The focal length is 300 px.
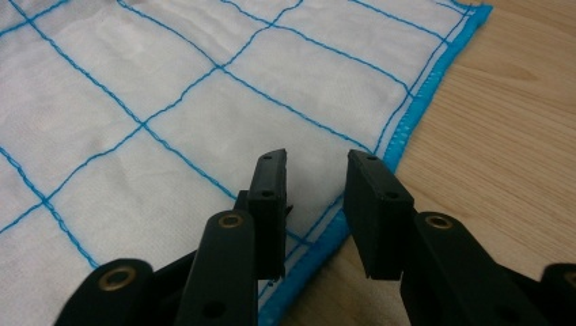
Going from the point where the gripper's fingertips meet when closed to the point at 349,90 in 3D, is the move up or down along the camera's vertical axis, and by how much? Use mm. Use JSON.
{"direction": "up", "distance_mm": 42}

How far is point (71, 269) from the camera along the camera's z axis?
100 mm

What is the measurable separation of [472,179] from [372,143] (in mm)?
42

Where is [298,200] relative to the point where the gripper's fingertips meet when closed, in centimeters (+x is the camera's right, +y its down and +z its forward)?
(-0.5, 0.8, 0.1)

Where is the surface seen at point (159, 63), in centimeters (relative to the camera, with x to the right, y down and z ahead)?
(-6.5, -5.1, 15.1)

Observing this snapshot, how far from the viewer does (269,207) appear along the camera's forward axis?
7.2cm

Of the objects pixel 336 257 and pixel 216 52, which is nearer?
pixel 336 257

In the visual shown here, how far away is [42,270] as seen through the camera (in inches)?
3.90

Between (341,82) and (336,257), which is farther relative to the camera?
(341,82)

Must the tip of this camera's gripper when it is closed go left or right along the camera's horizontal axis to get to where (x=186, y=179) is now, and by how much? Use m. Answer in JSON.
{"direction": "left", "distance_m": 0.049}

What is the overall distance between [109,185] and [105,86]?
5.6 cm

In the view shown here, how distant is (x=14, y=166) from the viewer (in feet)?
0.391

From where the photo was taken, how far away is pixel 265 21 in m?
0.170

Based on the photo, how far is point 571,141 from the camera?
0.130 meters

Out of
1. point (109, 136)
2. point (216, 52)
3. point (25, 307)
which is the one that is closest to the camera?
point (25, 307)

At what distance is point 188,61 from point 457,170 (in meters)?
0.136

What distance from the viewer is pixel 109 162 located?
121 mm

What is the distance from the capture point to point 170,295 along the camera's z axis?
6.2cm

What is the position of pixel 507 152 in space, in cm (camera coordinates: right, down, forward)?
(9.5, -0.4, 12.7)

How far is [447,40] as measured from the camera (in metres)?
0.163

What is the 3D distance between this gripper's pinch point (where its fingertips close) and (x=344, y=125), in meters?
0.035

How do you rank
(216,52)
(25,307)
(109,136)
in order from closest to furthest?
(25,307)
(109,136)
(216,52)

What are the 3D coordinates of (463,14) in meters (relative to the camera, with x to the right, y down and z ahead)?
(0.104, -0.088, 0.173)

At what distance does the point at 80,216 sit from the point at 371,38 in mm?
162

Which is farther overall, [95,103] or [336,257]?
[95,103]

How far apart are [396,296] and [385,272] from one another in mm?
29

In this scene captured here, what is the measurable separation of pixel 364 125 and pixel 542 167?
0.249 feet
